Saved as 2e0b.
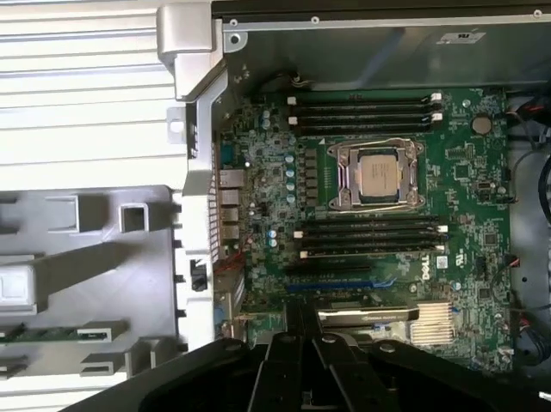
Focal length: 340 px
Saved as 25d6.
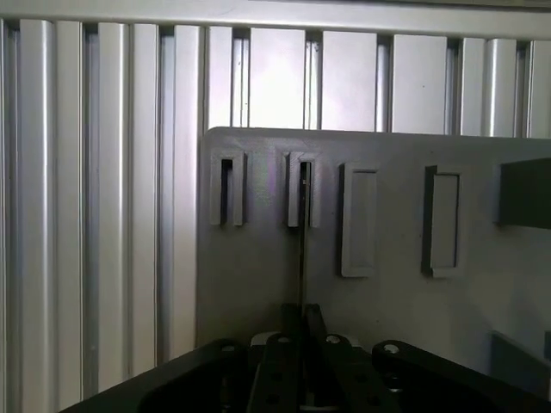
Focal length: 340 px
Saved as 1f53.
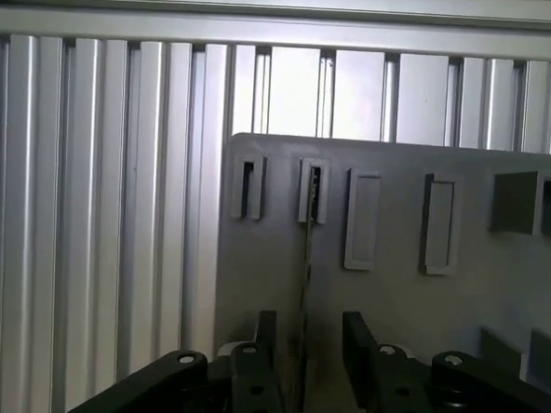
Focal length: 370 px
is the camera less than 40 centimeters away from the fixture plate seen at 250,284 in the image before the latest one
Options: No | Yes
Yes
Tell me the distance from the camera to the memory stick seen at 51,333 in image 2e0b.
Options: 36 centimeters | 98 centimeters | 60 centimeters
36 centimeters
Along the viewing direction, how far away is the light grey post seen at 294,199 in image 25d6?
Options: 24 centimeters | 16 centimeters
16 centimeters
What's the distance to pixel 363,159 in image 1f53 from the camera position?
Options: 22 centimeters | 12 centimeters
22 centimeters
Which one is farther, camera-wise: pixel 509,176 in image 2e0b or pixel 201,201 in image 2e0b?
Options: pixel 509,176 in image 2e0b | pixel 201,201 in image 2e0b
pixel 509,176 in image 2e0b
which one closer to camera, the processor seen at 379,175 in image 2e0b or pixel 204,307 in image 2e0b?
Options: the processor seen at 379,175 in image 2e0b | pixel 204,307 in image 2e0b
pixel 204,307 in image 2e0b
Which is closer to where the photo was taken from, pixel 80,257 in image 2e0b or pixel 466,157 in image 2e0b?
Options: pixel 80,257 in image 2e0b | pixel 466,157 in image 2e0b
pixel 80,257 in image 2e0b
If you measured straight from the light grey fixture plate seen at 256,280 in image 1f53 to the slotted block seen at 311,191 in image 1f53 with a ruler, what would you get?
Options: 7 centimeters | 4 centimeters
7 centimeters
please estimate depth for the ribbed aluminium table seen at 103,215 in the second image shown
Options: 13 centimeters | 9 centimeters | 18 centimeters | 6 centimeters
18 centimeters
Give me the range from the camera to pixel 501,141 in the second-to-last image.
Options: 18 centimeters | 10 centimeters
18 centimeters
